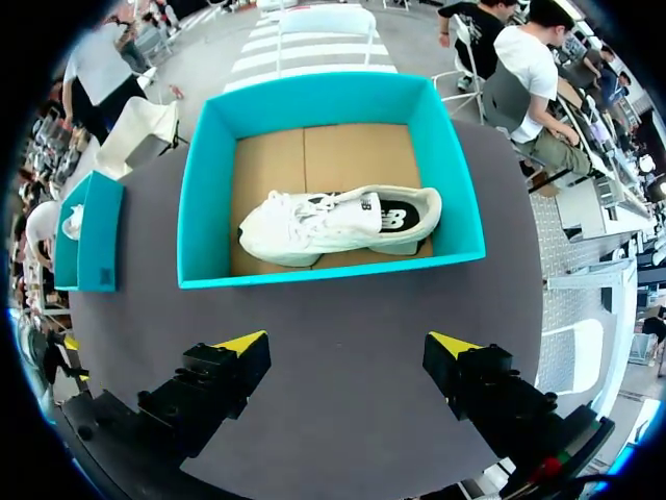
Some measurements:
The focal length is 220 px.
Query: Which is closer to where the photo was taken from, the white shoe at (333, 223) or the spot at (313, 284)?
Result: white shoe at (333, 223)
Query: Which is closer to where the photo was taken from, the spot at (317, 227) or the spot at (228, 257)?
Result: spot at (317, 227)
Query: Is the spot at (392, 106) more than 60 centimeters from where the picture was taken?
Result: Nope
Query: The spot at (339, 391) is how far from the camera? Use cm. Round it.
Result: 33
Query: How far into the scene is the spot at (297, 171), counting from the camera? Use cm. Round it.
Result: 36
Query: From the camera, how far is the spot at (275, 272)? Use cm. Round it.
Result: 35
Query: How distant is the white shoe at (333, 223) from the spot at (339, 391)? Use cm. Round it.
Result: 28
